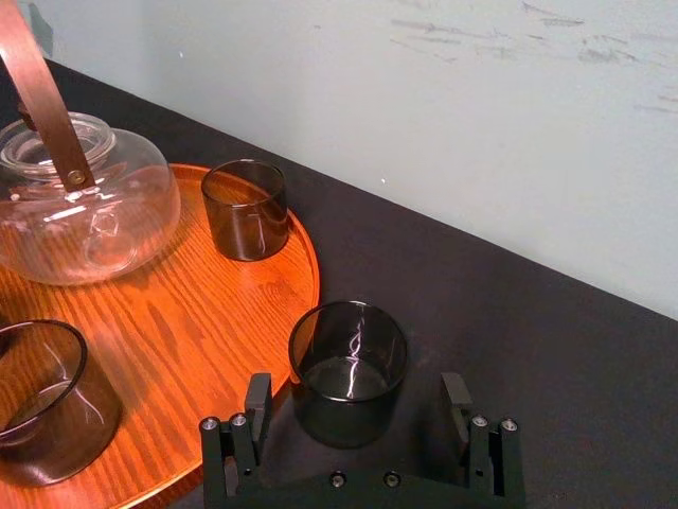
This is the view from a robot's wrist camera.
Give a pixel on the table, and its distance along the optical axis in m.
<551, 350>, 0.296 m
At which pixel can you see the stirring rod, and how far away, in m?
No stirring rod in view
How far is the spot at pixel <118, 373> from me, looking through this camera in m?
0.266 m
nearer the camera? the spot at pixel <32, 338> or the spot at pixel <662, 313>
The spot at pixel <32, 338>
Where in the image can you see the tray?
<212, 317>
